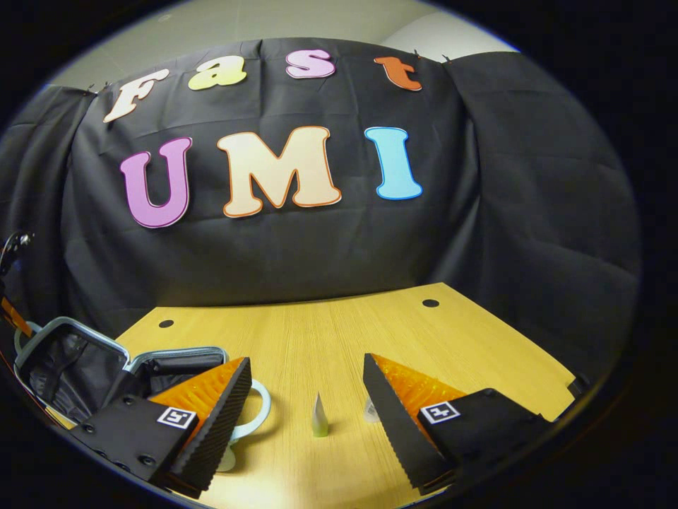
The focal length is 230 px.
Operator: Please compute the straight-line distance between the wooden table located at (x=340, y=328) and pixel (x=316, y=346). Give it in m. Roughly is fine.
Robot: 0.10
Operator: The wooden table located at (x=340, y=328) — depth in m? Roughly is fine.
Robot: 0.58
Operator: Quick one: depth of the green-capped tube located at (x=318, y=423) in m? Roughly is fine.
Robot: 0.22
